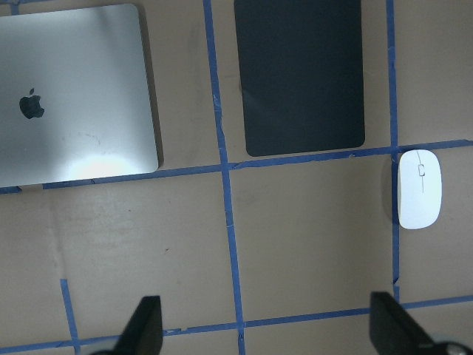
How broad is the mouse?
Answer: Around 6.5 cm
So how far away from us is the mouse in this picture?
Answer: Around 48.0 cm
